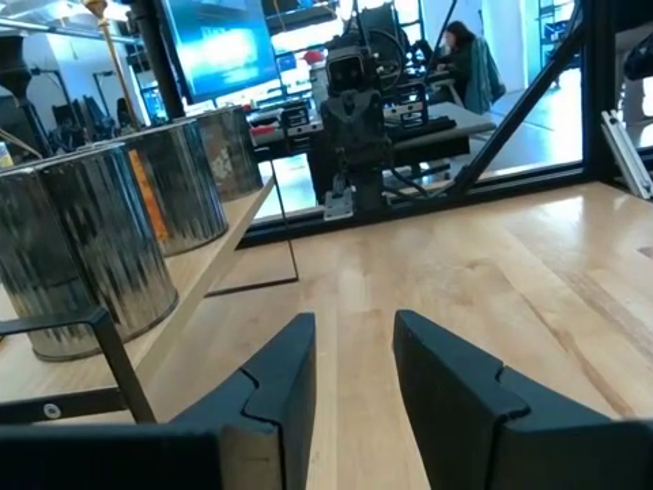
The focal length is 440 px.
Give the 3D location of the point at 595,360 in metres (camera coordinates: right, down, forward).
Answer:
(0.207, 0.089, 0.344)

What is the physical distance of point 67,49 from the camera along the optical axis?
180.98 inches

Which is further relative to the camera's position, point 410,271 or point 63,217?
point 410,271

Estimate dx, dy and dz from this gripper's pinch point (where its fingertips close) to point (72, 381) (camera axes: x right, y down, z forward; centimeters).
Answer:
(-11.5, 3.9, 7.4)

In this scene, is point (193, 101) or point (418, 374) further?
point (193, 101)

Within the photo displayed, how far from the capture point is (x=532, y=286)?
461 mm

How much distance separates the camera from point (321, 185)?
103.8 cm

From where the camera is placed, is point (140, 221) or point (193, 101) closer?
point (140, 221)

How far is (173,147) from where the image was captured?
11.87 inches

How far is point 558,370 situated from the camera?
0.341m

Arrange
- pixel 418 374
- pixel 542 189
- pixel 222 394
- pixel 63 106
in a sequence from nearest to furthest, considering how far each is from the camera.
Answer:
pixel 222 394 < pixel 418 374 < pixel 542 189 < pixel 63 106

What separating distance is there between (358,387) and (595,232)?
0.376 m

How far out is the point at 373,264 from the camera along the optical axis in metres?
0.590

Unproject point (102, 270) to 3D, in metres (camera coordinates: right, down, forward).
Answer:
(-0.101, 0.011, 0.194)

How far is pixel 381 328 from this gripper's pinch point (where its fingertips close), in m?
0.343

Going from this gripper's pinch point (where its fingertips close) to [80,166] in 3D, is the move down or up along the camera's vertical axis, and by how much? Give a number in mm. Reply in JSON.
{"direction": "up", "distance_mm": 54}

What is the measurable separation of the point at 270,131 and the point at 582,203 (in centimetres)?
69.6

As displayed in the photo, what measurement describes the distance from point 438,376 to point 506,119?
696mm

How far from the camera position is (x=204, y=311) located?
56.5cm

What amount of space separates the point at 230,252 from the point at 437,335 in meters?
0.258

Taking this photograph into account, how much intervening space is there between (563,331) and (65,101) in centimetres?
543.2

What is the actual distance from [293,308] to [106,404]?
349 millimetres

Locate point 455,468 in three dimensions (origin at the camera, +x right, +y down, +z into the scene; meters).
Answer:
(0.021, 0.037, 0.072)

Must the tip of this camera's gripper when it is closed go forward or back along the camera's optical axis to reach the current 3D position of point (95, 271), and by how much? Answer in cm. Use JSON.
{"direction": "forward", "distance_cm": 8.3}

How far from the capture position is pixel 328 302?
0.518 meters

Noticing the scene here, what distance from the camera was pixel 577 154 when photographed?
82.4 cm

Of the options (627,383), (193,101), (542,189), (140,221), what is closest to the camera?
(140,221)
